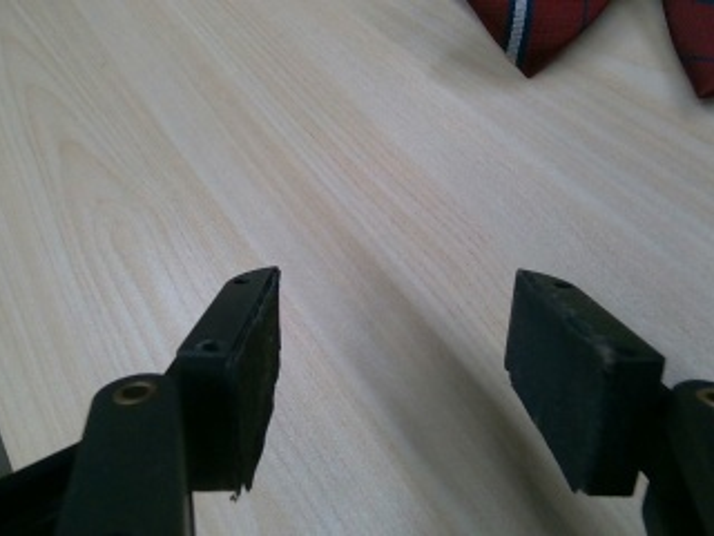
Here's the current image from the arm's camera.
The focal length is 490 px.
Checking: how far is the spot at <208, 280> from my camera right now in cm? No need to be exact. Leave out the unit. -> 16
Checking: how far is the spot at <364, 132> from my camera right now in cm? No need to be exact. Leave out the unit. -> 16
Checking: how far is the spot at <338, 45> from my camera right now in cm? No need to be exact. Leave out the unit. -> 18
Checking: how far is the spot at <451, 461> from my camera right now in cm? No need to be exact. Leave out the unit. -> 13
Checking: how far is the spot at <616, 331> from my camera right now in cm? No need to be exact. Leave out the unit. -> 7
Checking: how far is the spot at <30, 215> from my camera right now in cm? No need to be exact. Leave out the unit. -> 19
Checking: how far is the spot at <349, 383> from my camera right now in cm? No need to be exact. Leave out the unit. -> 14
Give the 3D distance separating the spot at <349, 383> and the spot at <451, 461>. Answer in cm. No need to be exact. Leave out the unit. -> 3
